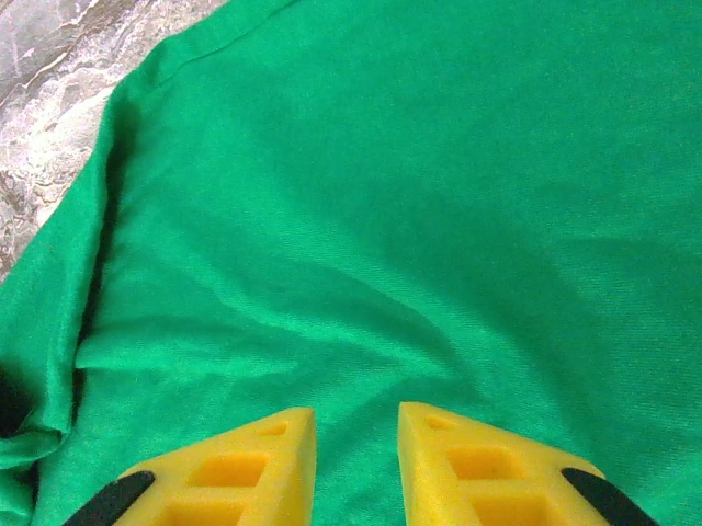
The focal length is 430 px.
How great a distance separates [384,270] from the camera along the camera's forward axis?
136 millimetres

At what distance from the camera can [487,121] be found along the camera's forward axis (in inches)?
4.85

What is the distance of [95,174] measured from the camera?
0.566 feet

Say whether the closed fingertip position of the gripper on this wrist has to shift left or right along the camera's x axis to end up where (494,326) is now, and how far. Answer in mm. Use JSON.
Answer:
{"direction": "right", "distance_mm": 40}

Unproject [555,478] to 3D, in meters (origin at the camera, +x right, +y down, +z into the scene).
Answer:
(0.029, 0.031, 0.061)

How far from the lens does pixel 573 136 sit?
11.4 centimetres

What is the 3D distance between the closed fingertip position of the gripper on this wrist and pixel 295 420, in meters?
0.02

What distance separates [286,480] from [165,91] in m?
0.17

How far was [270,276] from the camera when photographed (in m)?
0.15

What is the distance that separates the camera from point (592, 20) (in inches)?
4.39

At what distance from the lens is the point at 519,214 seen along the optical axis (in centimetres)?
12.0

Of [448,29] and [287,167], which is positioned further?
[287,167]

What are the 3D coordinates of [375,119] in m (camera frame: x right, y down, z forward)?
(0.007, -0.046, 0.137)

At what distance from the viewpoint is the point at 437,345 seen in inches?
5.11

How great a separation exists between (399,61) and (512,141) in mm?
44

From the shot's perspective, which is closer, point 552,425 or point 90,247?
point 552,425

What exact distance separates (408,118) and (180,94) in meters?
0.10

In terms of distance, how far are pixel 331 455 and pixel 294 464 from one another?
83mm

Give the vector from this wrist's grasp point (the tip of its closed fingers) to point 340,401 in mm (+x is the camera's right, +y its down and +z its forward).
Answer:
(-5, 11, 50)

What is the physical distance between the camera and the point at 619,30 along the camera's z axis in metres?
0.11

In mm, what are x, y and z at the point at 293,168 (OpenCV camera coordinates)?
(-21, -33, 150)

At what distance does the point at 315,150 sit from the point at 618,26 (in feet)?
0.30

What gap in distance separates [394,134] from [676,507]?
12.5 centimetres

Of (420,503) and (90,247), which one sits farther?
(90,247)

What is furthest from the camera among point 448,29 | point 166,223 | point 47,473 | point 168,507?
point 47,473

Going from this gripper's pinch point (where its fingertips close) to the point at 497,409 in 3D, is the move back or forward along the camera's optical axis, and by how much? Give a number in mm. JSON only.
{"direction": "forward", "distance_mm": 29}

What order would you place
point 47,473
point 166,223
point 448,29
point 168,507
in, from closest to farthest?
point 168,507 → point 448,29 → point 166,223 → point 47,473
